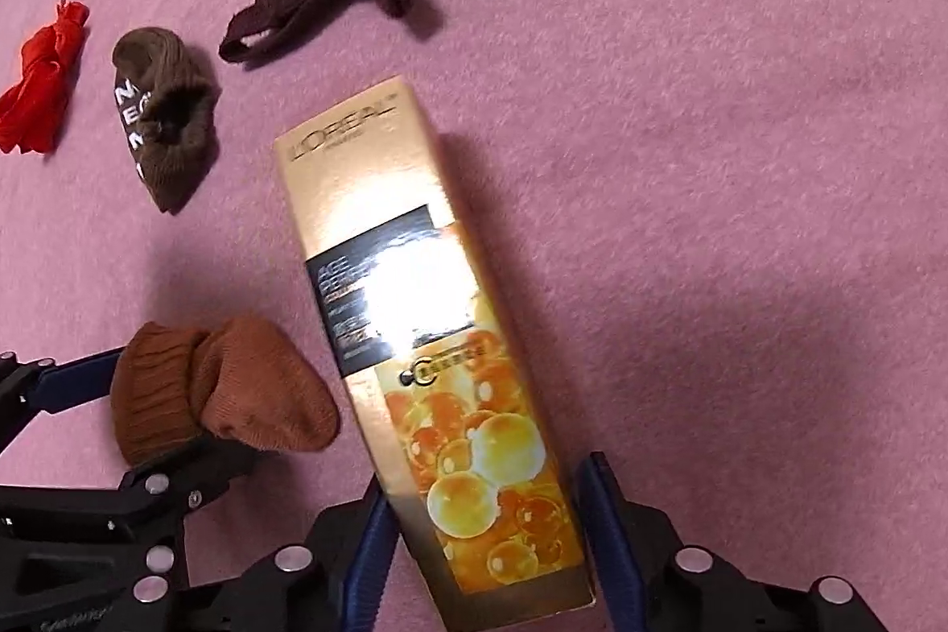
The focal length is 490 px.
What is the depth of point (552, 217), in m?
0.126
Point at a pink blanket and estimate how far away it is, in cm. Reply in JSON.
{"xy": [776, 204], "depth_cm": 11.0}
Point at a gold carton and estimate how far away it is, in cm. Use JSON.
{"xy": [430, 357], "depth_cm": 9.9}
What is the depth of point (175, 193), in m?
0.159
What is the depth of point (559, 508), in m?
0.096
